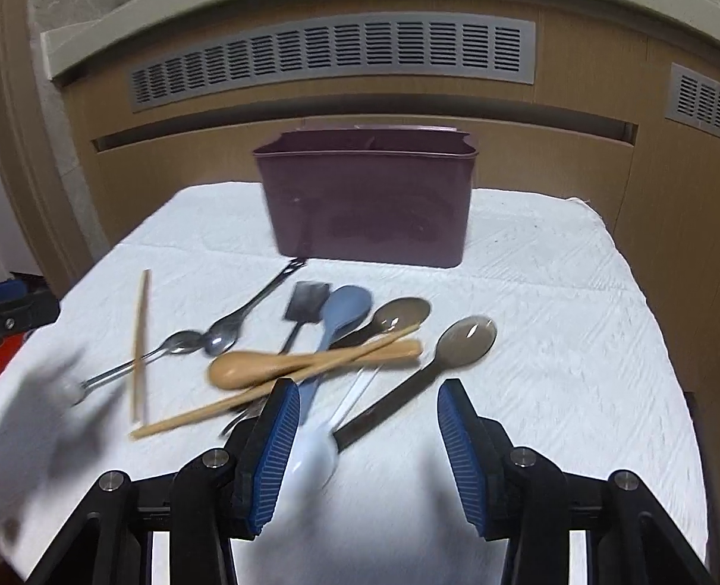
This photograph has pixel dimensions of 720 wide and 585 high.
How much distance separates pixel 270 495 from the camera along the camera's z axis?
81 millimetres

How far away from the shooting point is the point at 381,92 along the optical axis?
39.7 cm

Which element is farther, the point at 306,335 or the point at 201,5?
the point at 201,5

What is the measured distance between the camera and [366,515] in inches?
6.36

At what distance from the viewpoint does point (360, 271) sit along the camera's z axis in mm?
321

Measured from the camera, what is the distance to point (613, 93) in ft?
1.04

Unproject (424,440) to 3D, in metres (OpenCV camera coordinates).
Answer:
(0.036, 0.084, 0.193)

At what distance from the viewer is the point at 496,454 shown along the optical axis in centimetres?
7.7

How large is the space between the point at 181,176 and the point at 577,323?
0.58 m

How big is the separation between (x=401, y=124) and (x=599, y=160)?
0.862 feet

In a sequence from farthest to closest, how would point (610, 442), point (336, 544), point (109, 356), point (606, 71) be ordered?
point (606, 71), point (109, 356), point (610, 442), point (336, 544)

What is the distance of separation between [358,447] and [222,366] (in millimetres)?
107

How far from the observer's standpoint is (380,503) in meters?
0.17

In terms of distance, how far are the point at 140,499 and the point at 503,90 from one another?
1.536ft

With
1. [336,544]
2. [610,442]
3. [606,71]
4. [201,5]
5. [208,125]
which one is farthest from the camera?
[208,125]

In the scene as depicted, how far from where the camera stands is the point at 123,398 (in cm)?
22.2

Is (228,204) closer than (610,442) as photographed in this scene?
No

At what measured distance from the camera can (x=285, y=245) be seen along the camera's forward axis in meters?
0.34

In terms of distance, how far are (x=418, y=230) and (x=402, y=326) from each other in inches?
3.41

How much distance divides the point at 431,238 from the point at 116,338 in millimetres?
292

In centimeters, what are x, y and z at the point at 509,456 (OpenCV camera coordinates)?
(3.5, 3.9, 7.5)

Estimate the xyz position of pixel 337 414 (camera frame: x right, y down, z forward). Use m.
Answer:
(-0.014, 0.073, 0.212)
